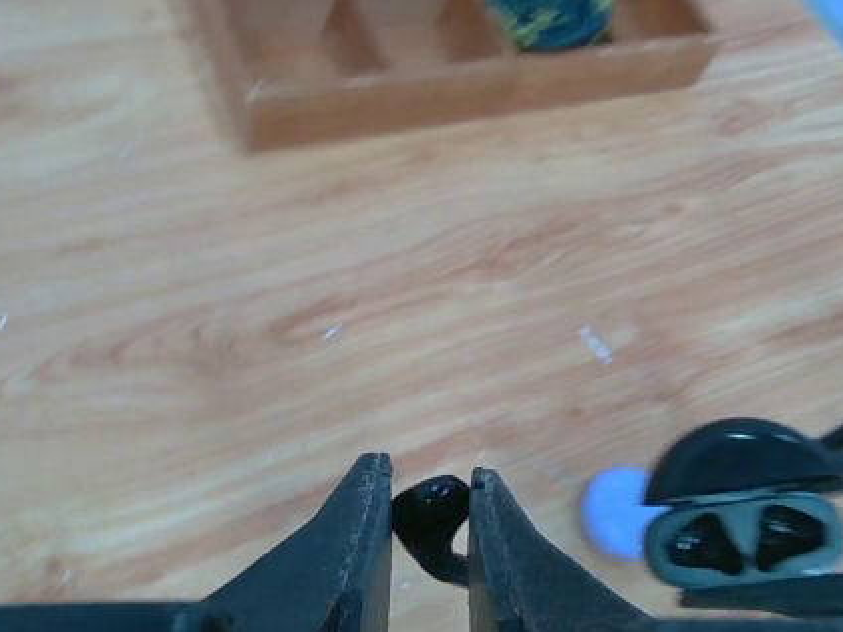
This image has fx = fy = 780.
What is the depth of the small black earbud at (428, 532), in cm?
15.1
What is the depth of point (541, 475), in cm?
41.6
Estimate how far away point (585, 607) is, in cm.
8.1
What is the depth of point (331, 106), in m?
0.455
